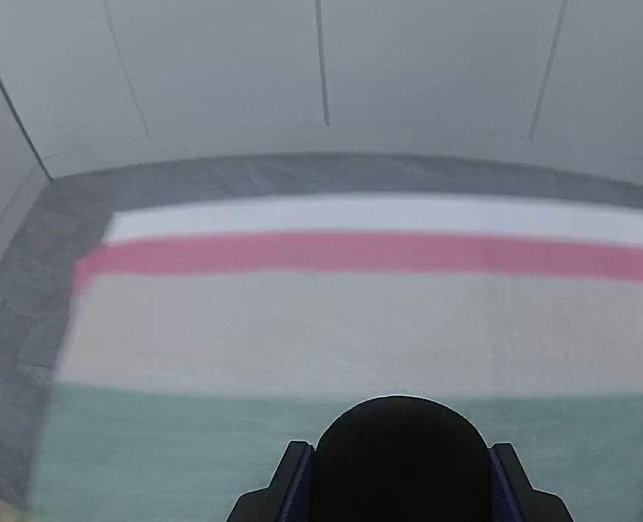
Operator: Do you think the rug near (400,323) or the spot at (171,277) is closer to the camera?
Robot: rug near (400,323)
Operator: Where along the depth axis is the spot at (351,165), counting from the camera, in cm? Just the number.
Robot: 105.0
Operator: For the spot at (123,47) and the spot at (543,448), whose distance to the camera is larger?
Robot: spot at (123,47)
